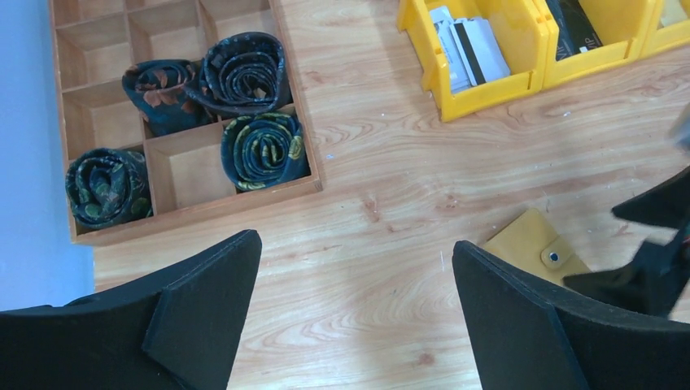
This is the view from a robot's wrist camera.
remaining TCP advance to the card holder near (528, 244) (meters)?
Ignoring sideways offset, the card holder near (528, 244) is ahead of the fingertips along the tool axis by 0.118 meters.
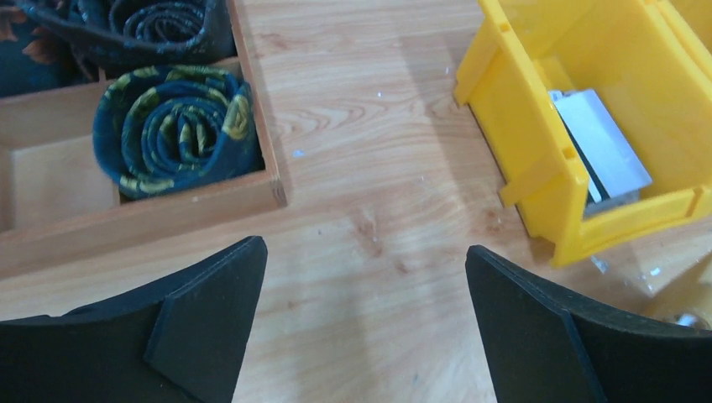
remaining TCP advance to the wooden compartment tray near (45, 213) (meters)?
Ignoring sideways offset, the wooden compartment tray near (45, 213) is ahead of the fingertips along the tool axis by 0.059 meters.
